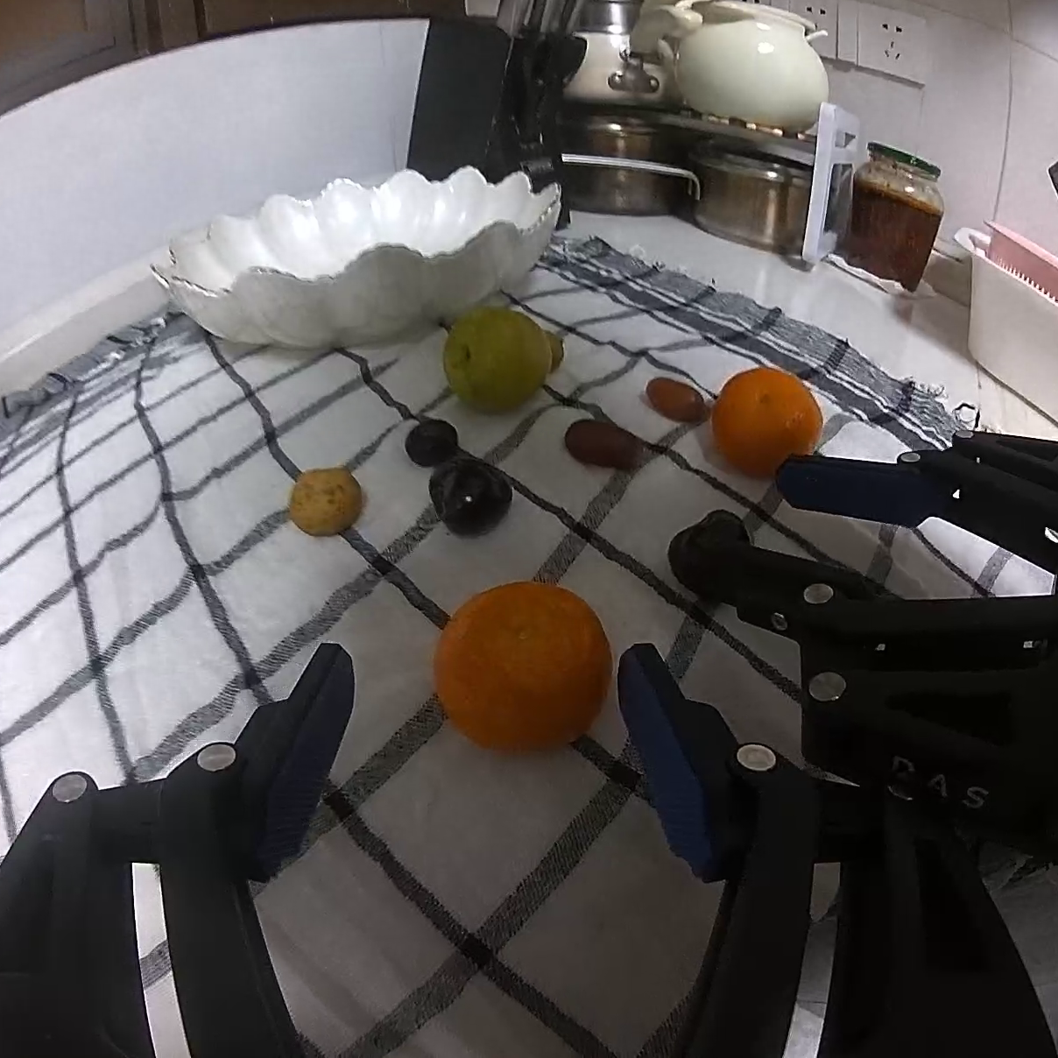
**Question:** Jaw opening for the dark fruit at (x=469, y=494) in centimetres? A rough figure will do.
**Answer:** Just about 3 cm.

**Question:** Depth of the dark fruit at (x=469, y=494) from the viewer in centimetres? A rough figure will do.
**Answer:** The camera is 18 cm from the dark fruit at (x=469, y=494).

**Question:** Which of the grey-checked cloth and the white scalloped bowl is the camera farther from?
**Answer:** The white scalloped bowl sits farther back.

